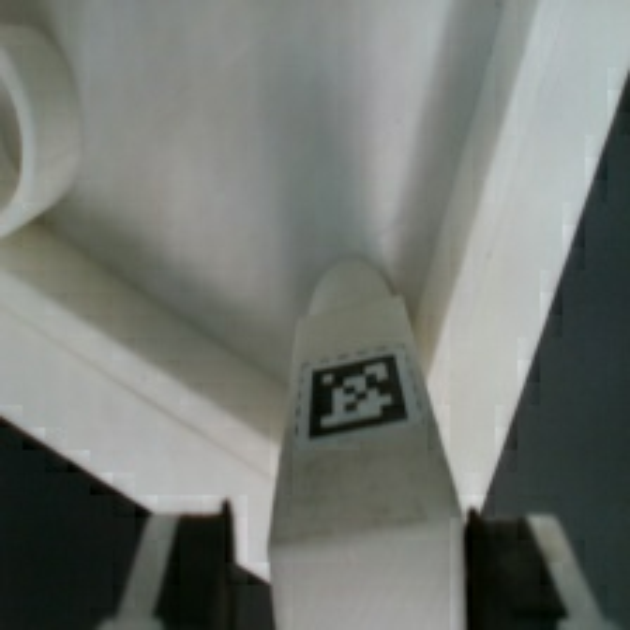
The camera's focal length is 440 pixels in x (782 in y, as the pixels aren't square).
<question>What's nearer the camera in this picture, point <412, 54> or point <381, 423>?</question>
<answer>Point <381, 423></answer>
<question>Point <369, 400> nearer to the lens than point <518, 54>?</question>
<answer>Yes</answer>
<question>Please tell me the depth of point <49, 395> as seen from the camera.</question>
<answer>Approximately 0.135 m</answer>
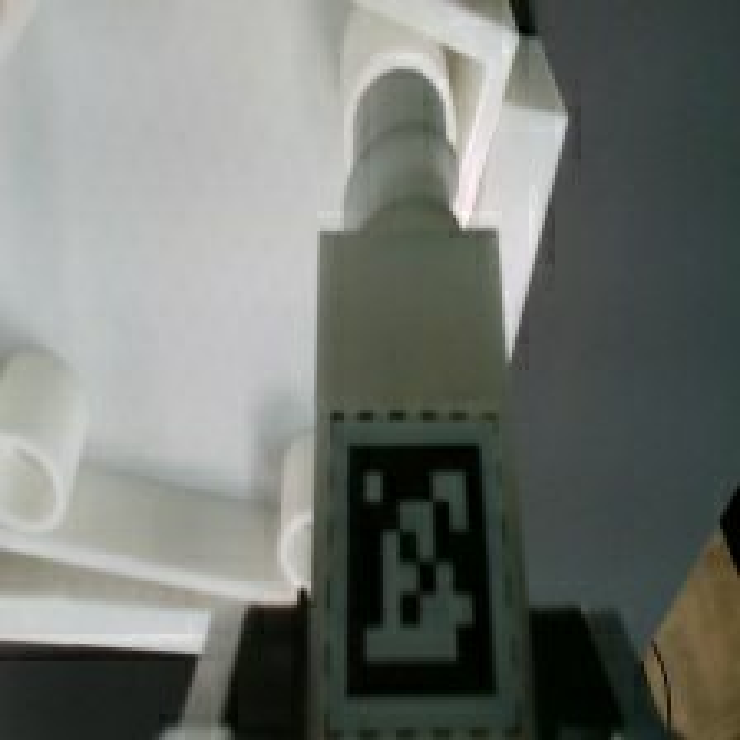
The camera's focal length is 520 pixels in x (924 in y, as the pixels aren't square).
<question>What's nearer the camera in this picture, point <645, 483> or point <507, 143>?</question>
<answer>Point <507, 143></answer>
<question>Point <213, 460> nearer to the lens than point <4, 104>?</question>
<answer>No</answer>
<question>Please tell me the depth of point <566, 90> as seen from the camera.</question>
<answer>Approximately 0.178 m</answer>
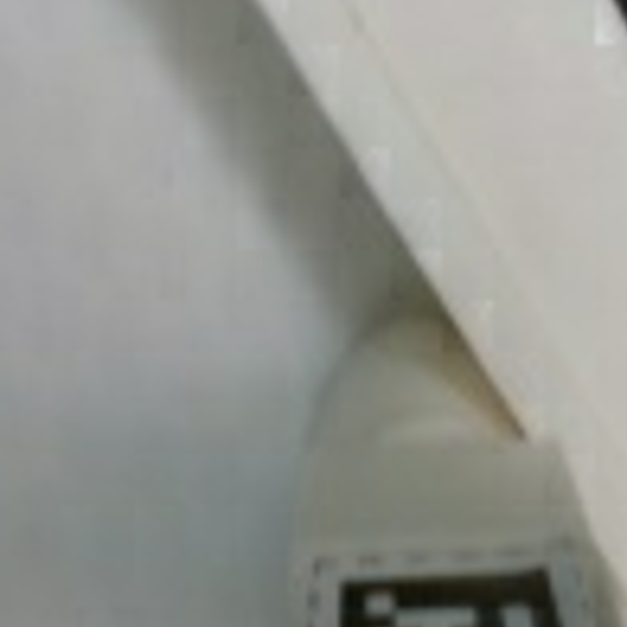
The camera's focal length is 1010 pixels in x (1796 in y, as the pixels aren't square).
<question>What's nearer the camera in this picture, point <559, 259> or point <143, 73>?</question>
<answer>Point <559, 259></answer>
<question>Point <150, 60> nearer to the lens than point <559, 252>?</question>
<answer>No</answer>
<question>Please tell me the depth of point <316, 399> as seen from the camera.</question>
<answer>Approximately 0.150 m</answer>
